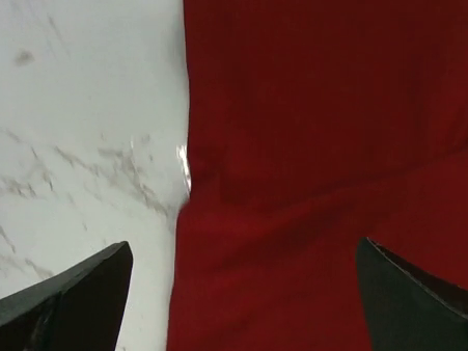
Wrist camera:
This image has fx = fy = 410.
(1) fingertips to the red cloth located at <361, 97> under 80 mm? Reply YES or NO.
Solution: NO.
